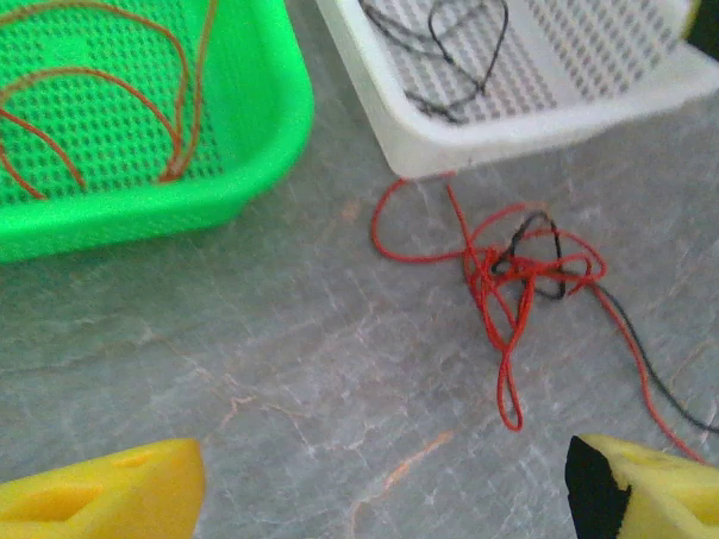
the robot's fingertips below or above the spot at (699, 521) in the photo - above
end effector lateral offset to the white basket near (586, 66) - right: 17.6 cm
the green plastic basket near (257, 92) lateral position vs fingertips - left: 7.5 cm
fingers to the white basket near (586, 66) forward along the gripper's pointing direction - 38.0 cm
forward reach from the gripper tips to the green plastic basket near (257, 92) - 23.3 cm
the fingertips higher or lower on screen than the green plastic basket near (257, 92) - lower
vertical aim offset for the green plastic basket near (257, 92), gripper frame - up: 5.5 cm
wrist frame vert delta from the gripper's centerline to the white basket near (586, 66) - up: 6.9 cm
